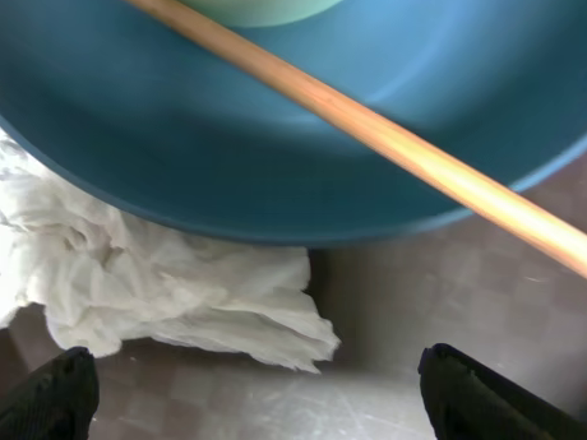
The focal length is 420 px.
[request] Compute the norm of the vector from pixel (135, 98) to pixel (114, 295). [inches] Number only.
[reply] 2.5
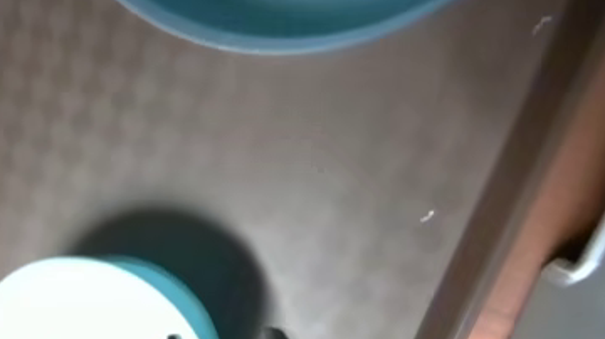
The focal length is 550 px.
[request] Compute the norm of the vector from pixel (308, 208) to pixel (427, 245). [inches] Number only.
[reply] 2.1
